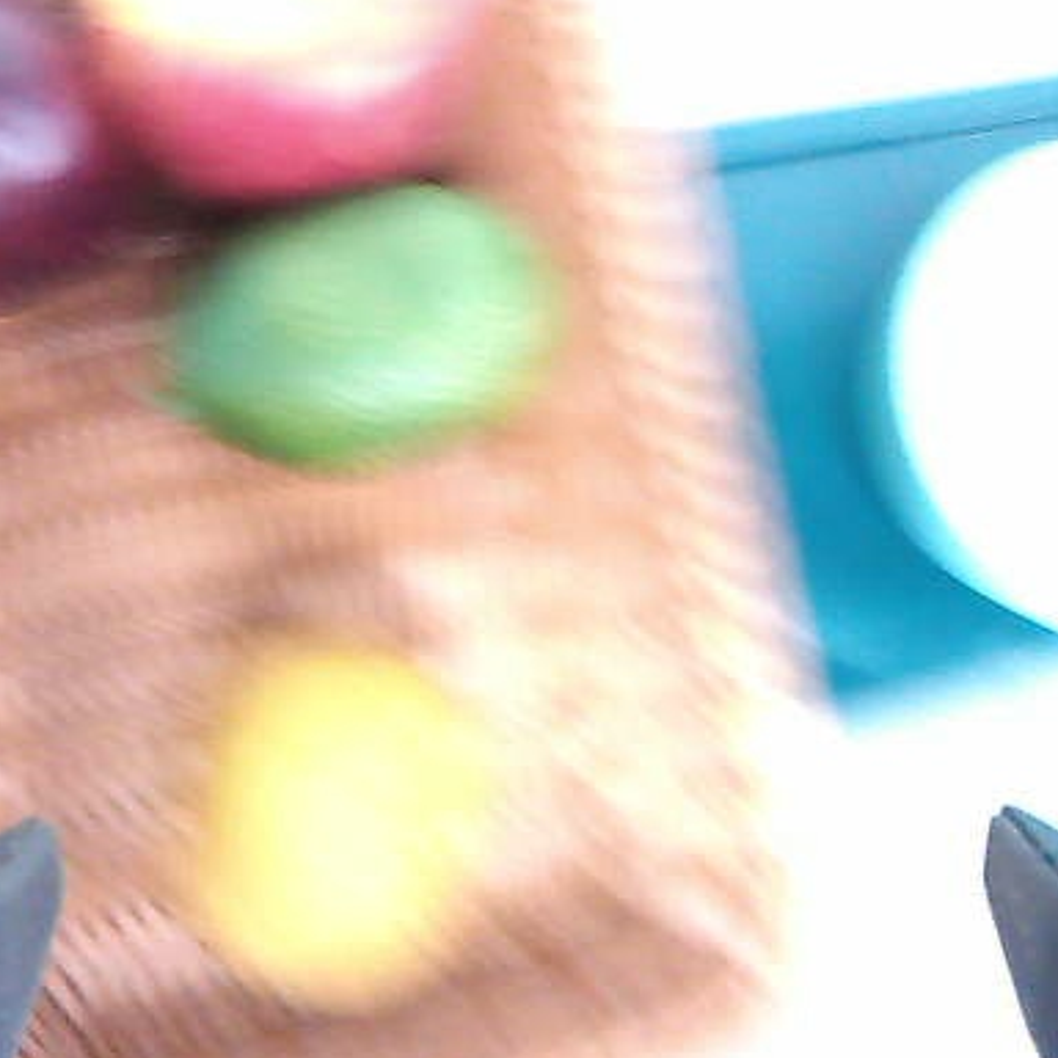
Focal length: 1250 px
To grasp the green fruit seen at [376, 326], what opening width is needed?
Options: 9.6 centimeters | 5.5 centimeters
5.5 centimeters
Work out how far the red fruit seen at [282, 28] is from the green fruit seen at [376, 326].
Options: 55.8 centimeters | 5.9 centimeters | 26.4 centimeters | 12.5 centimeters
5.9 centimeters
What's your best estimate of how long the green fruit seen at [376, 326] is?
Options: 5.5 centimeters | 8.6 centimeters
8.6 centimeters
